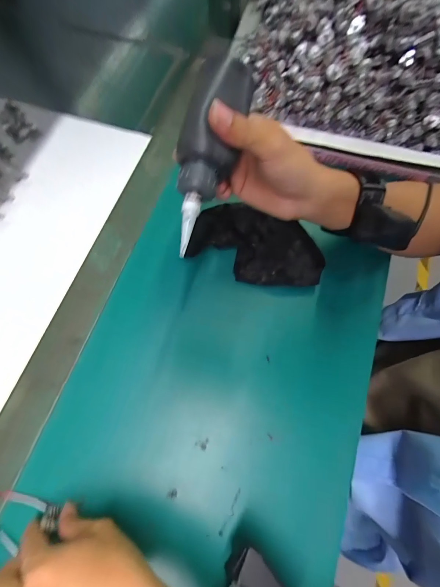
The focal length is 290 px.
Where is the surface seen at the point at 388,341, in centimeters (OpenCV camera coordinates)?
(22.2, 6.4, 38.2)

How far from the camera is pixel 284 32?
0.362m

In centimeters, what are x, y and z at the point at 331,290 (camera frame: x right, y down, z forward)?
(13.5, -0.4, 35.0)

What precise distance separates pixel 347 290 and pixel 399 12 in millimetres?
303

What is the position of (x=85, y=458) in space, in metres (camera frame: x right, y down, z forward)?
(-0.141, 0.173, 0.304)

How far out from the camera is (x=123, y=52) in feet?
1.637

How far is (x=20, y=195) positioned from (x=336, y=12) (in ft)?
1.452

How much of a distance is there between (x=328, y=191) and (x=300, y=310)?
0.145 m

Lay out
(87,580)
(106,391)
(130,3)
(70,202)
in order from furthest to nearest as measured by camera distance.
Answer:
1. (130,3)
2. (70,202)
3. (106,391)
4. (87,580)

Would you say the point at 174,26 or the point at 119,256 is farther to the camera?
the point at 174,26

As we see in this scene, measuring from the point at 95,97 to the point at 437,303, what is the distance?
70.9cm

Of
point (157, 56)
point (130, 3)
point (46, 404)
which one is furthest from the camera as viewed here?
point (130, 3)

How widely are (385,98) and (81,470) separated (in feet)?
1.827

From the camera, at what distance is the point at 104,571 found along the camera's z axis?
19.9 cm

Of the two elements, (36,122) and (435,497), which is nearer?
(435,497)

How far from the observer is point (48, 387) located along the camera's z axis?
12.42 inches

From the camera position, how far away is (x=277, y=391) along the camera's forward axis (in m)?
0.357

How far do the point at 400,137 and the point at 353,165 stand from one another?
7.1 cm

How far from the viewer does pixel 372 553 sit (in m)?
0.393

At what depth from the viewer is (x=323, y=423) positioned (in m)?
0.336

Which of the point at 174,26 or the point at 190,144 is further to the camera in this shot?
the point at 174,26

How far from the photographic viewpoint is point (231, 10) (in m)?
0.459

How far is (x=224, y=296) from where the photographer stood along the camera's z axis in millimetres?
360
